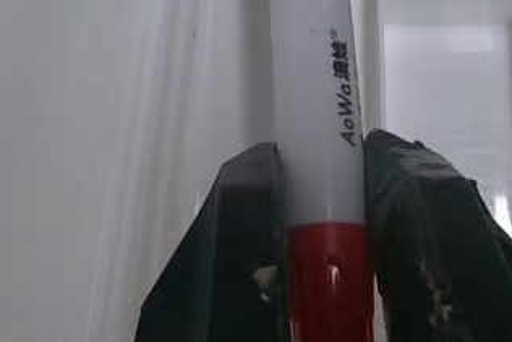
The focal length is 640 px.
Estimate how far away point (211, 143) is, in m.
0.156
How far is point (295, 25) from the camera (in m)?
0.103
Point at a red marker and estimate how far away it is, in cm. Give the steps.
Pixel: (320, 133)
Endpoints: (276, 116), (358, 110)
Size in the image = √((358 − 276)² + (116 − 110)²) = 82 px
Real size ≈ 1.3 cm
Distance = focal length × real size ÷ size in the image = 640 × 1.3 ÷ 82 = 10.1 cm
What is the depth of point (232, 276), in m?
0.067
